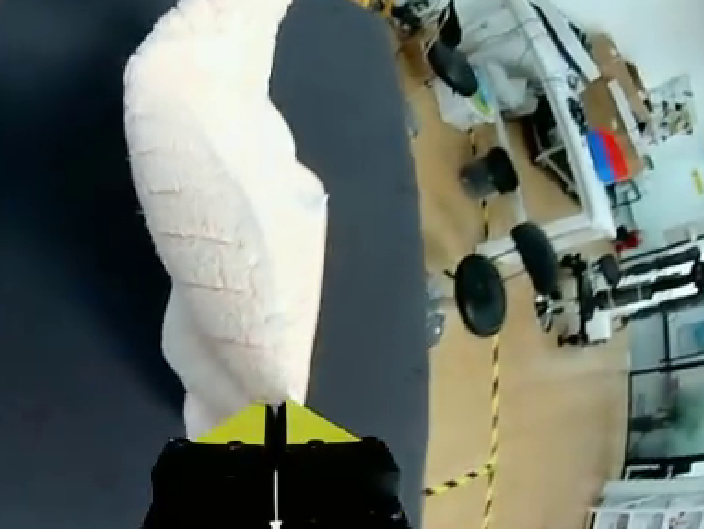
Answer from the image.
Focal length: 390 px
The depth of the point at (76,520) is 22.9 cm.
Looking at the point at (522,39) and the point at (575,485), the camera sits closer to the point at (522,39).
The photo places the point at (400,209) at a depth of 56.4 cm.
